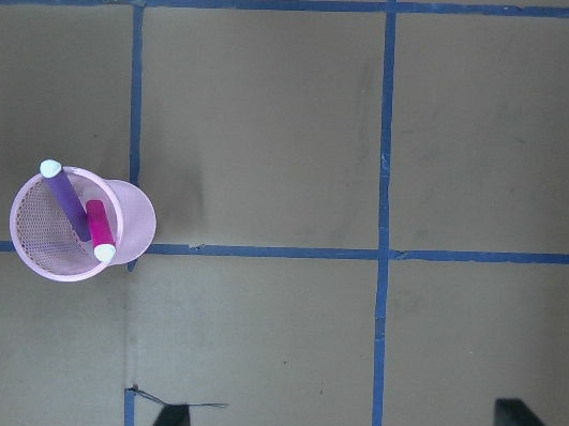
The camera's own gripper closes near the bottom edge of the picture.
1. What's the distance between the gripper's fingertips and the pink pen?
28.5cm
